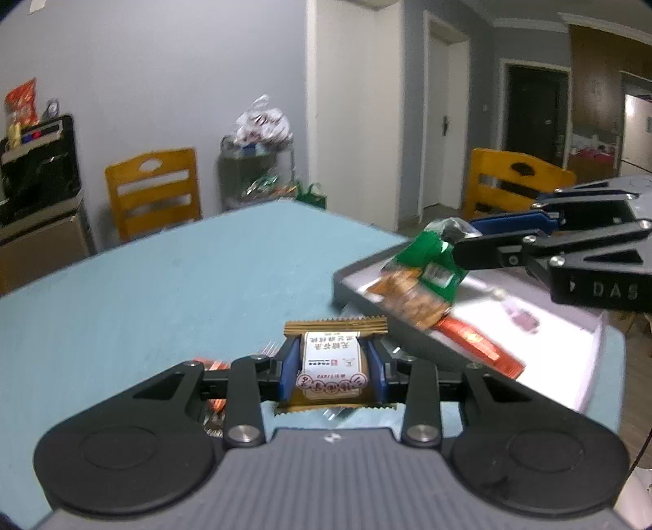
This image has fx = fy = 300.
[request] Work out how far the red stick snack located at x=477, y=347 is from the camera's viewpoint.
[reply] 26.8 centimetres
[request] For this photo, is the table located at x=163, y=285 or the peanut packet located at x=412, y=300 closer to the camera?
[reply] The peanut packet
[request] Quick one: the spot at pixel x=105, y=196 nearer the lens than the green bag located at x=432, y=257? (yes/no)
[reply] No
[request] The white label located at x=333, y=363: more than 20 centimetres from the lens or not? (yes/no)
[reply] No
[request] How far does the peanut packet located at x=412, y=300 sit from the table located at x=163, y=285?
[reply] 34.3 centimetres
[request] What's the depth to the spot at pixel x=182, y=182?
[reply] 117.2 centimetres
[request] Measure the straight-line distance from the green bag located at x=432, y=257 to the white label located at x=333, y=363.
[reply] 23.9 centimetres
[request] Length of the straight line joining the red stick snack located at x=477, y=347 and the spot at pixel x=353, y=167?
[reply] 212.5 centimetres
